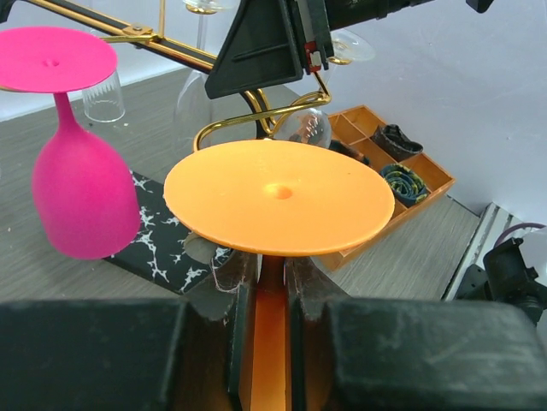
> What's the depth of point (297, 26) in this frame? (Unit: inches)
8.6
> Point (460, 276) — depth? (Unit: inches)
21.7
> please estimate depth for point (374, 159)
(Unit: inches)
25.9
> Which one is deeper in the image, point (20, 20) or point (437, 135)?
point (437, 135)
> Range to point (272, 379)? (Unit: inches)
4.4
